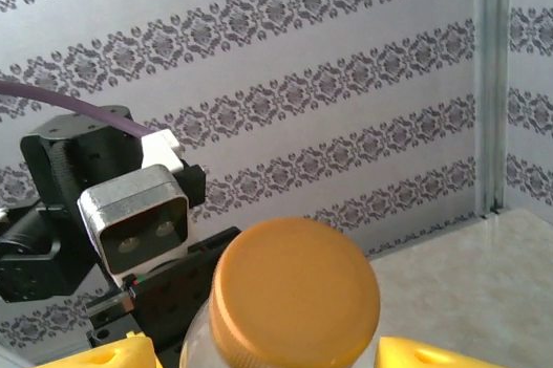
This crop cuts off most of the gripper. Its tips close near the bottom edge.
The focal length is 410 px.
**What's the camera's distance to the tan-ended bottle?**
Approximately 9.3 cm.

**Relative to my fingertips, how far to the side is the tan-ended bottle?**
Right by 0.5 cm.

